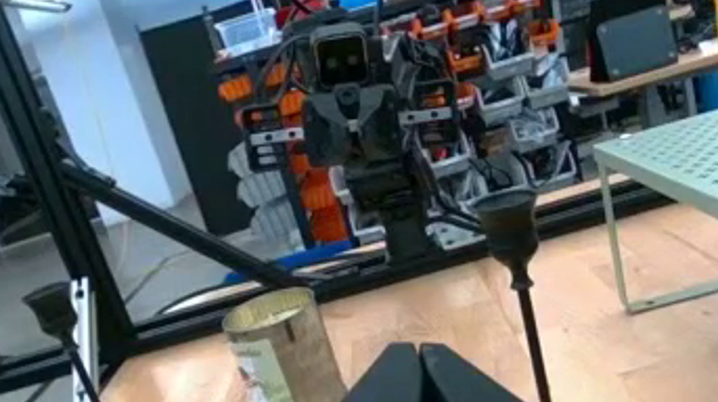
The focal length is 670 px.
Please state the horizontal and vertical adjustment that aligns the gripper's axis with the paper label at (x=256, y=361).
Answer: Left: 8 centimeters, down: 20 centimeters.
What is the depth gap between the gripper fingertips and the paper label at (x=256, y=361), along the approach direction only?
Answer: 35 centimeters.
